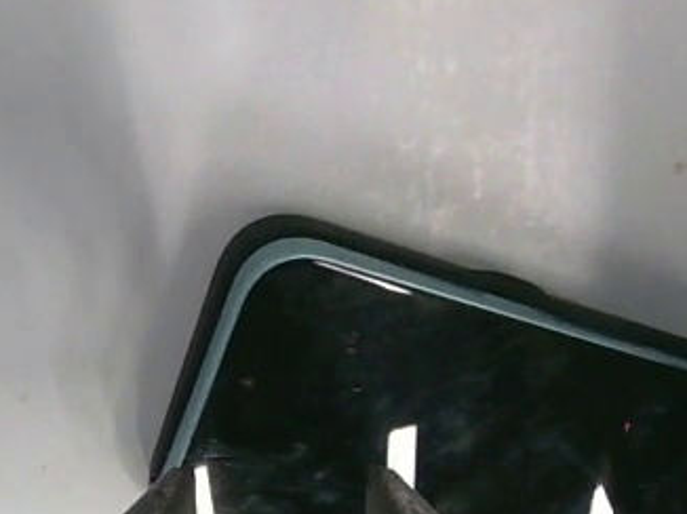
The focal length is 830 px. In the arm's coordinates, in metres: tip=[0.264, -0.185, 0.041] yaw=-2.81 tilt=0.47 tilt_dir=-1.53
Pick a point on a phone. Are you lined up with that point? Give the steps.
Phone: at (614, 456)
Spot straight below the gripper: (259, 422)
Gap right in the picture ≈ 0.079 m
Gap up in the picture ≈ -0.016 m
Picture right, in the arm's axes = (cos(yaw), sin(yaw)) = (cos(-2.81), sin(-2.81)) = (-0.946, -0.326)
Picture up, in the arm's axes = (-sin(yaw), cos(yaw)) = (0.326, -0.946)
Move = gap right × picture right + gap up × picture up = 0.079 × (-0.946, -0.326) + (-0.016) × (0.326, -0.946) = (-0.080, -0.011) m
New position = tip + move = (0.264, -0.185) + (-0.080, -0.011) = (0.184, -0.196) m
Distance to move = √((-0.080)² + (-0.011)²) = 0.081 m
Lined up (within 0.02 m)? 0.081 ≥ 0.02, so no
